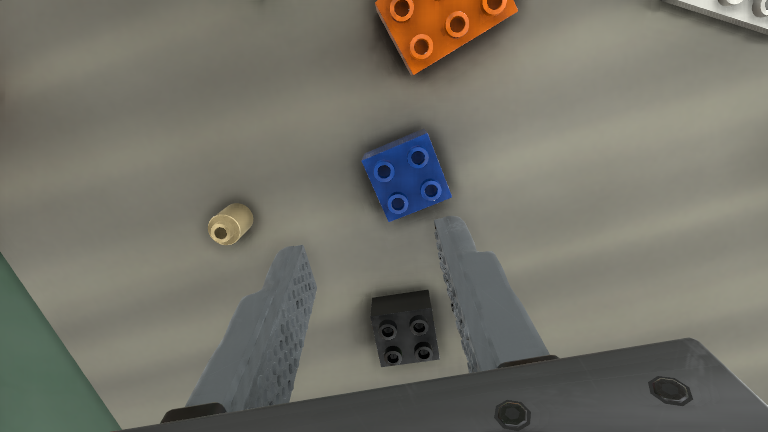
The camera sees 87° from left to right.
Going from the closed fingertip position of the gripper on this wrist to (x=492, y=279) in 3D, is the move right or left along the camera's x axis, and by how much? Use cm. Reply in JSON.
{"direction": "right", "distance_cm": 3.2}

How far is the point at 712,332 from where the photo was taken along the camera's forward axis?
22.6 cm

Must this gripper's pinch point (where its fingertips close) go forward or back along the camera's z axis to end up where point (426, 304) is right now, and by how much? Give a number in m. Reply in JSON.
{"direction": "forward", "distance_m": 0.054}

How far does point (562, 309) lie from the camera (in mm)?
223

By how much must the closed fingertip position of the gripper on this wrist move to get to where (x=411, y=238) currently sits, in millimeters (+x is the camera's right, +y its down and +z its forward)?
(18, -3, 59)

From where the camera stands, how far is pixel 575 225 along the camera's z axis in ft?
0.681

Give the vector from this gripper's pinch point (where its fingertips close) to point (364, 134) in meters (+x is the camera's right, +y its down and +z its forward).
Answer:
(-0.005, -0.054, 0.043)

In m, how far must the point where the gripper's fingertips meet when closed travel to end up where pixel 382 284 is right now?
0.072

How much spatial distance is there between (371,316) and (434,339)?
0.115 ft

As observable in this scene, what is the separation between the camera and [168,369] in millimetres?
241

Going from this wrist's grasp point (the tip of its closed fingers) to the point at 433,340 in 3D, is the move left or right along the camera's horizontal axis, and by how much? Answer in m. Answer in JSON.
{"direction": "right", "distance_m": 0.030}

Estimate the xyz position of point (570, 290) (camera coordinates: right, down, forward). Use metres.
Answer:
(0.101, 0.041, 0.219)

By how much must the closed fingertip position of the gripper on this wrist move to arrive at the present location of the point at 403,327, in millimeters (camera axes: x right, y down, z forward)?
(14, 43, 54)

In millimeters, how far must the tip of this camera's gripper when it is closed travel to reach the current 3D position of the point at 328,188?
64

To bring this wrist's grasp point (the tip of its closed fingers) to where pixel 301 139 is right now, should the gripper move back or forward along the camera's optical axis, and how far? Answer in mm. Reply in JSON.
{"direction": "forward", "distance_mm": 44}

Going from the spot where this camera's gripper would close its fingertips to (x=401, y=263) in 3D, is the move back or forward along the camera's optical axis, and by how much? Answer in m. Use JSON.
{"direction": "forward", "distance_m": 0.064}

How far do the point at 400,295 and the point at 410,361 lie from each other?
35 millimetres

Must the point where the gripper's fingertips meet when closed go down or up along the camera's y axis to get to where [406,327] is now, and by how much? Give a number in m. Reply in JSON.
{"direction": "down", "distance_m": 0.043}

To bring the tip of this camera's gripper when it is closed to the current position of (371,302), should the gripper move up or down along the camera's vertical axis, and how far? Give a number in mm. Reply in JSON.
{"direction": "down", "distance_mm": 32}

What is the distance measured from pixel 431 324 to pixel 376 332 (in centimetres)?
2.9
